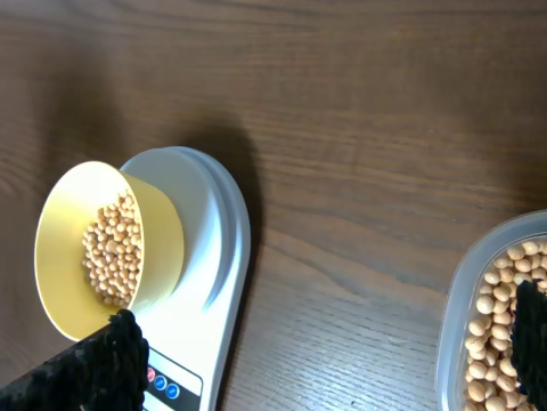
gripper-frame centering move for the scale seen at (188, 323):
left by 96 mm; down by 126 mm
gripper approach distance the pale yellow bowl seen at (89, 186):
177 mm
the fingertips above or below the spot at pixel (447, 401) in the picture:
above
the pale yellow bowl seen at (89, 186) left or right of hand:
left
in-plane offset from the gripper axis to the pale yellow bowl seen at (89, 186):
left by 167 mm; down by 29 mm
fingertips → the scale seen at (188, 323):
213 mm
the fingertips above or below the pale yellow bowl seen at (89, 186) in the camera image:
below
